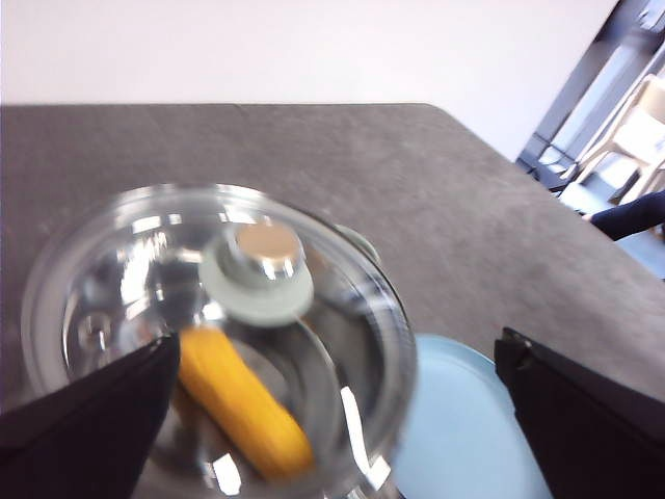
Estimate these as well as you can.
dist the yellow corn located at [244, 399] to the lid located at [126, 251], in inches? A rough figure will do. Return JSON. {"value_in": 5}
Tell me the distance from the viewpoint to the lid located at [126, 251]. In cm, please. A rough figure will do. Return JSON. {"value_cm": 33}
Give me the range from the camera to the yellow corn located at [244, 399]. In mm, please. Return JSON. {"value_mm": 314}
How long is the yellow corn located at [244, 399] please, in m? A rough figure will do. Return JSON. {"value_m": 0.13}
